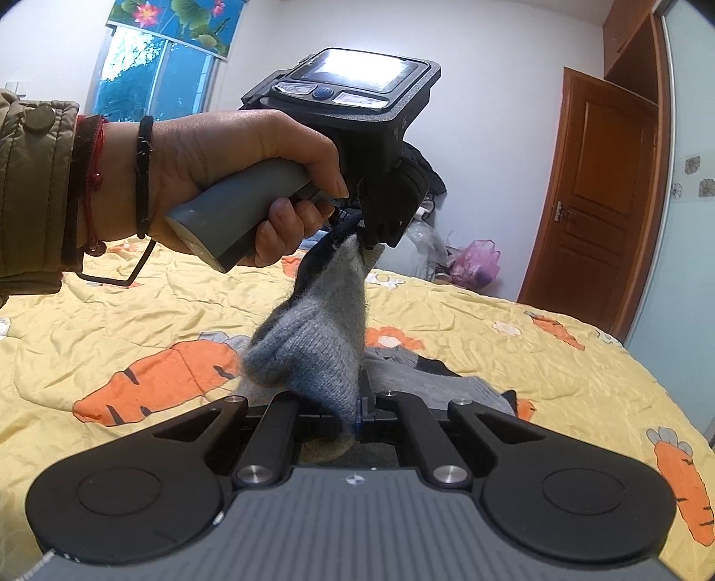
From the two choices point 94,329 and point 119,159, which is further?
point 94,329

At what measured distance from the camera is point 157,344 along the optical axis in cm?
33.2

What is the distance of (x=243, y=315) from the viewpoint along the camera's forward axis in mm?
450

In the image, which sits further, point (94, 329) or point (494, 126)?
point (494, 126)

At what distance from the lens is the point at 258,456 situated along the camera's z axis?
0.200ft

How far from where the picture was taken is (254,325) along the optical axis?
43.0 cm

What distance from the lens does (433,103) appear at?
7.214 feet

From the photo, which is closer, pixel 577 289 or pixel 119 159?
pixel 119 159

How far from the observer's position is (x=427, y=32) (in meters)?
2.041

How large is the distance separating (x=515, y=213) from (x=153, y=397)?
8.184ft

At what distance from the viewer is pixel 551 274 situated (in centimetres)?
213.7

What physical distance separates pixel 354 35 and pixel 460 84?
105.7 centimetres

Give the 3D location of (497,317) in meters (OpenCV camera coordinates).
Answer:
(0.306, 0.040, 0.656)

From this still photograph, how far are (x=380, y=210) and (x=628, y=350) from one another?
145.9 cm

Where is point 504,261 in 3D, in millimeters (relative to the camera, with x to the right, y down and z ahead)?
(1142, -282, 2308)

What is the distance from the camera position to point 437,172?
7.639 feet

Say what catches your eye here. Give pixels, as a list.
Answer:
- grey sock (313, 340)

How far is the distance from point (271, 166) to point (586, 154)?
8.534ft
